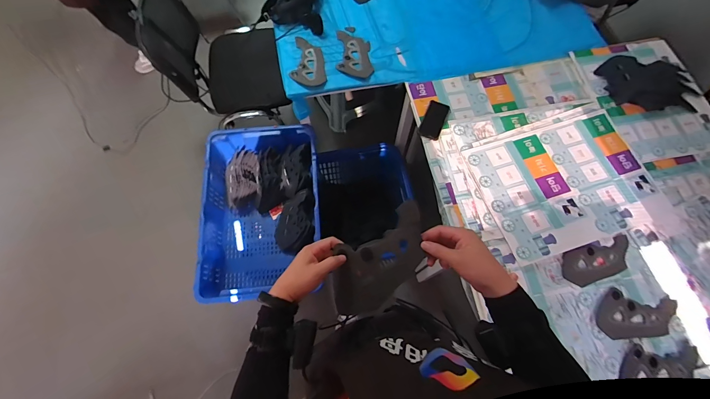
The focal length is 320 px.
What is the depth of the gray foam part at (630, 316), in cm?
90.9
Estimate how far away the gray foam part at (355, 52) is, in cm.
116.3
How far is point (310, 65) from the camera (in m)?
1.119
